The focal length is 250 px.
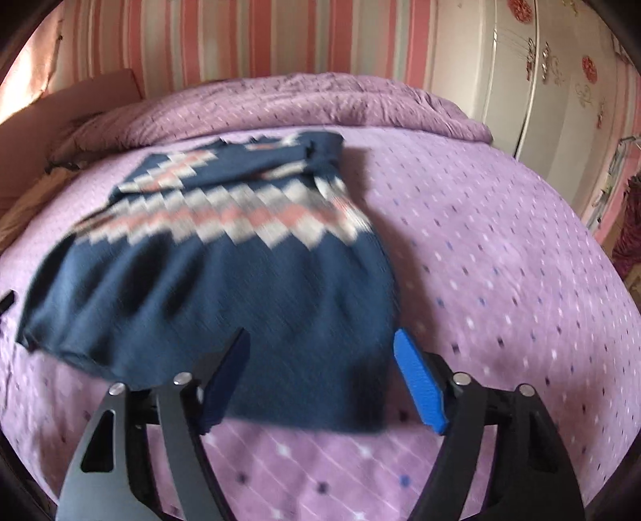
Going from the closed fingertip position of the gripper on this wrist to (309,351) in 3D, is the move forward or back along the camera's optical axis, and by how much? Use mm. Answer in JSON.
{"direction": "forward", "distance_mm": 40}

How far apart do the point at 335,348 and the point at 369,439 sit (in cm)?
7.0

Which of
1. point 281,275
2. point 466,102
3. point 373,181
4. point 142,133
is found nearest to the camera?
point 281,275

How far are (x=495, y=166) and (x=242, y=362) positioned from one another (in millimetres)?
755

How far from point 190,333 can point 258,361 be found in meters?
0.063

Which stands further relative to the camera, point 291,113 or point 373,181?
point 291,113

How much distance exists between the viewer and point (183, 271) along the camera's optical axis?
0.225 meters

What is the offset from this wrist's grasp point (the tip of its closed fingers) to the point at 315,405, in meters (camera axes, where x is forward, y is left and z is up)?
(0.006, 0.004, -0.051)

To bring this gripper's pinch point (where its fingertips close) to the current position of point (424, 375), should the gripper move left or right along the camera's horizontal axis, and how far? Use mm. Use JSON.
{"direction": "right", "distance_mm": 35}

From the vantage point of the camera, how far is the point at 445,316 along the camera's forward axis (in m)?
0.200

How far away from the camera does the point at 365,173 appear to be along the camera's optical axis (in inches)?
17.03

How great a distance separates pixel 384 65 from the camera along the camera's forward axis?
121.1 cm

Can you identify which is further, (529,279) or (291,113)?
(291,113)

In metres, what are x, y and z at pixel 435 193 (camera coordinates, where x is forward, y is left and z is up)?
(0.389, -0.201, 0.123)

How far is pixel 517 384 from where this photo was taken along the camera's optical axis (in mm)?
139

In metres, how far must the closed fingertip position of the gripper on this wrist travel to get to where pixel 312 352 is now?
0.048

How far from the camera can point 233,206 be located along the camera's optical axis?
0.332 meters

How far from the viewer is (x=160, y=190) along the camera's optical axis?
14.59 inches

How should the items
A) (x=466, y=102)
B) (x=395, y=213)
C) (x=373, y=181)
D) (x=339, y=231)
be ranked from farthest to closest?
1. (x=466, y=102)
2. (x=373, y=181)
3. (x=395, y=213)
4. (x=339, y=231)

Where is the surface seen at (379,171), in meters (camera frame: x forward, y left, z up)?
(0.441, -0.111, 0.175)

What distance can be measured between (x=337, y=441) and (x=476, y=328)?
0.153 m

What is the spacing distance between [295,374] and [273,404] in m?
0.026

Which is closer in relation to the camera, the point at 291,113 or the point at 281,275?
the point at 281,275

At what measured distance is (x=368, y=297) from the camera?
0.205 metres

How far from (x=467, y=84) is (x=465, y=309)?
134.1 cm

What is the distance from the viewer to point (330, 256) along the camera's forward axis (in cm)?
24.8

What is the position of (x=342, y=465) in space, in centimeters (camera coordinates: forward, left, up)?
(11.7, -1.4, -12.7)
